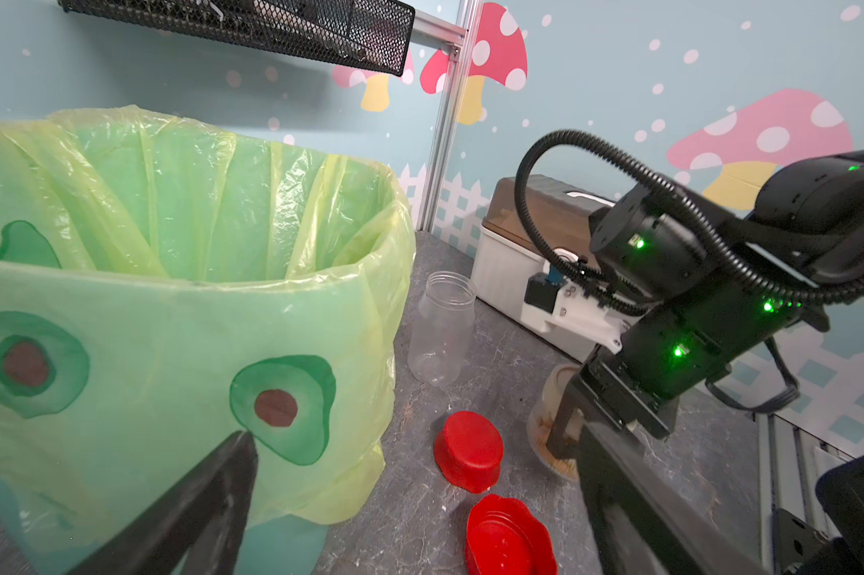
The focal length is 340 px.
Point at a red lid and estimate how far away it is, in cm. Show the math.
Pixel: (467, 441)
Opposite edges: (436, 437), (499, 463)
Size in pixels = √((499 − 436)² + (463 − 437)²) = 68 px
Actual size ≈ 6.5 cm
Depth = focal length × actual size ÷ size in pixels = 340 × 6.5 ÷ 68 = 32.5 cm
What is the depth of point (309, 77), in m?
0.591
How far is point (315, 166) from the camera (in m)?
0.286
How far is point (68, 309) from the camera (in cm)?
10.0
